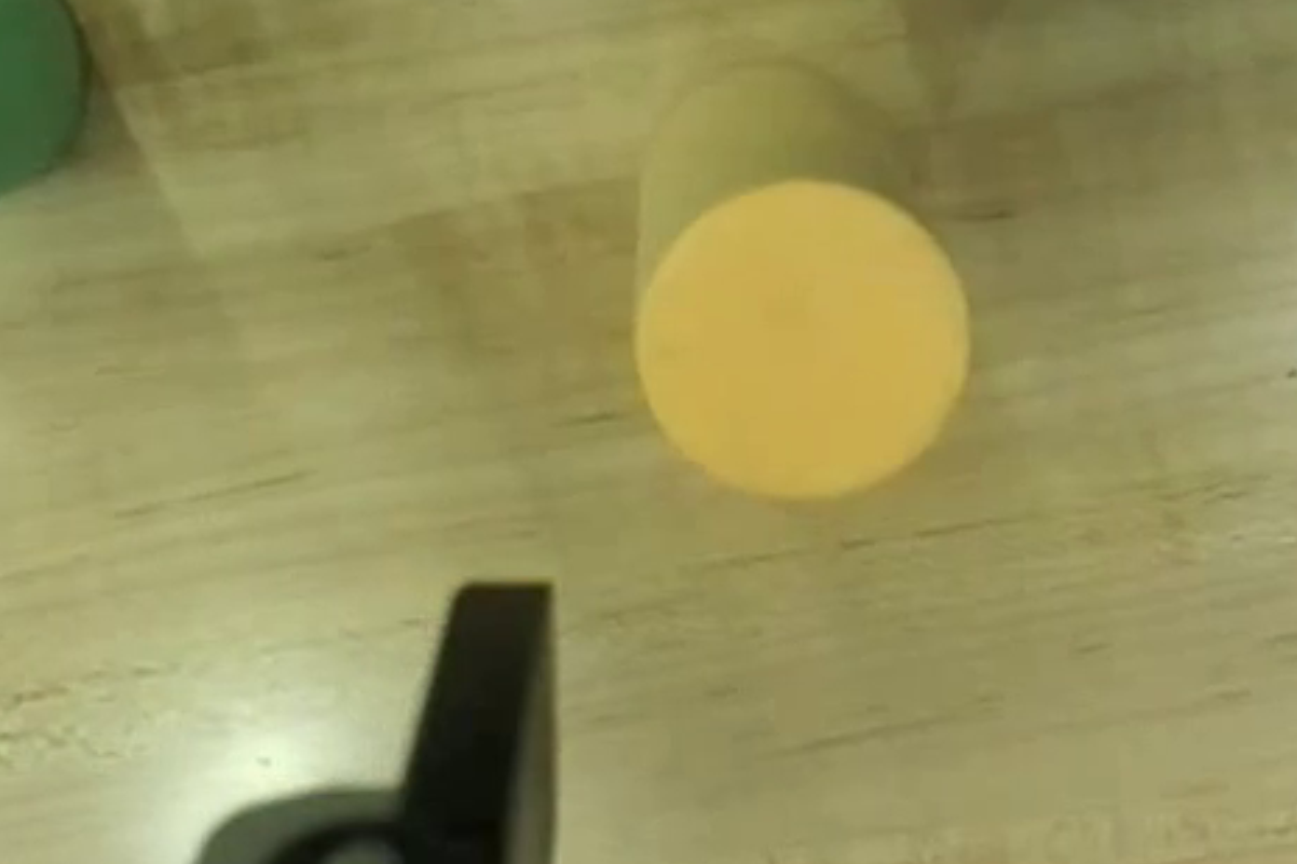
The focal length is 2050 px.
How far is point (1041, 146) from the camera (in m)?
0.301
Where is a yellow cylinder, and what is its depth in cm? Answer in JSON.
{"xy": [798, 339], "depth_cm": 22.7}
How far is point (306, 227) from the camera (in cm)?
30.4
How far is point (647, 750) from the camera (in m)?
0.330
